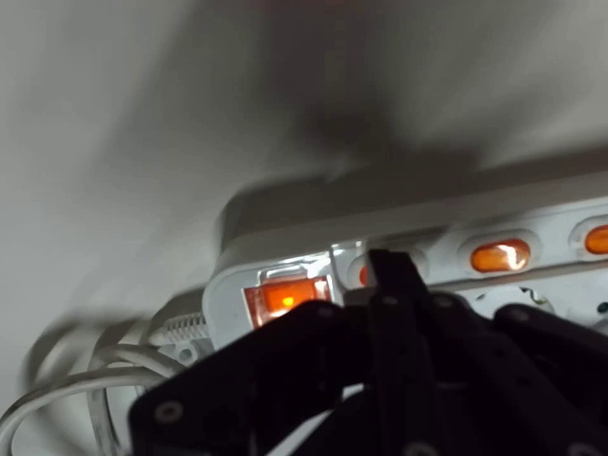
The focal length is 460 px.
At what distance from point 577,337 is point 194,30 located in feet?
0.557

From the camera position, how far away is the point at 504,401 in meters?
0.084

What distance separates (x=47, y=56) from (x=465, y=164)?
0.180 meters

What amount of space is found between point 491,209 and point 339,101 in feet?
0.245

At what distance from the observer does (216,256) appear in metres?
0.220

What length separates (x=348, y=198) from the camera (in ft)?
0.680

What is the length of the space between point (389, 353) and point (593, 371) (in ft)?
0.157

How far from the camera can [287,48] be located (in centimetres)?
18.7

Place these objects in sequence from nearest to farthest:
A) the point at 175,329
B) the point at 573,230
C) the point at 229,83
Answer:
the point at 573,230 < the point at 229,83 < the point at 175,329

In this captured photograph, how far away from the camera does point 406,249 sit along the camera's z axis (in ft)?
0.578

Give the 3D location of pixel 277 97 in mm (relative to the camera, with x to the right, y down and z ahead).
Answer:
(-11, -54, 194)

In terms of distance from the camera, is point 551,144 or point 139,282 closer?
point 551,144

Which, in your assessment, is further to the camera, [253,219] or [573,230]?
[253,219]

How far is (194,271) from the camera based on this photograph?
22.3 centimetres

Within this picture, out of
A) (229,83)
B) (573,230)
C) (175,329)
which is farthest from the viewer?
(175,329)

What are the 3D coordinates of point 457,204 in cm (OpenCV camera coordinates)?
(6.1, -0.9, 18.6)

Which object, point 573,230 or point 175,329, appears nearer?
point 573,230

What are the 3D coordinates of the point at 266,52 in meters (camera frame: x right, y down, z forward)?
(-0.015, -0.071, 0.188)

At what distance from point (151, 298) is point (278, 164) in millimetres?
93

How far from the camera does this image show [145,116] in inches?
7.82

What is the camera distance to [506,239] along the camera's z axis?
173 mm

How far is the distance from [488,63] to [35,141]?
0.637 ft

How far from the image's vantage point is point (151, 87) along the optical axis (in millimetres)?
194
